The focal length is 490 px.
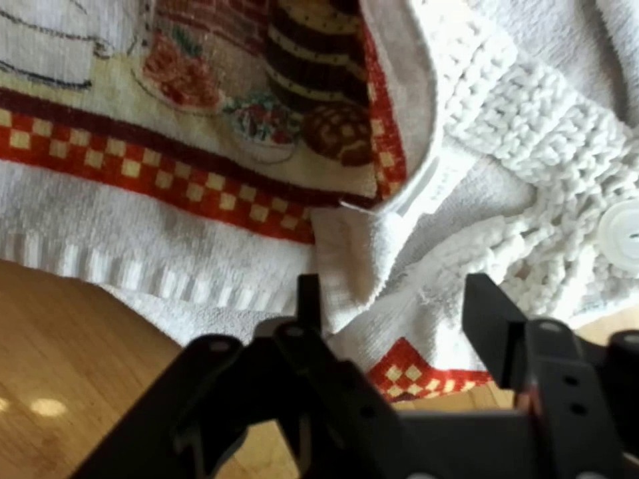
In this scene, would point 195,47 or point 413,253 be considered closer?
point 195,47

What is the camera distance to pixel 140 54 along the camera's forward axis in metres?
0.179

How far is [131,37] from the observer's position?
17.7cm

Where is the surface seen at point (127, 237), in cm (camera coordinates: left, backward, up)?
(7.8, -19.6, 0.1)

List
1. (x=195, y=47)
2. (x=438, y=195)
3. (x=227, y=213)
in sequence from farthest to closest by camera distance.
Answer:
1. (x=438, y=195)
2. (x=227, y=213)
3. (x=195, y=47)

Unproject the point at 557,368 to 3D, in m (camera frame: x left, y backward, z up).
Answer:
(-0.049, -0.101, -0.026)

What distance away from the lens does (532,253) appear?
23.1cm

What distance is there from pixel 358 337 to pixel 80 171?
126 mm

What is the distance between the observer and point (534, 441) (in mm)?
89

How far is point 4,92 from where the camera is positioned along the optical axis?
6.89 inches

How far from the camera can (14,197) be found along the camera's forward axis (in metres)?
0.187

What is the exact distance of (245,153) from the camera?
197mm

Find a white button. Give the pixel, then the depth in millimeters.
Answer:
(637,235), 229 millimeters

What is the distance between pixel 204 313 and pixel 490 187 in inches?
5.72

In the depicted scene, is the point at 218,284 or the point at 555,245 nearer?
the point at 218,284

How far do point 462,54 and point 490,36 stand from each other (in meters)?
0.014

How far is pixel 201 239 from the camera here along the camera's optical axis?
0.670ft

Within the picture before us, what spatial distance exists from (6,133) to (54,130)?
18 millimetres
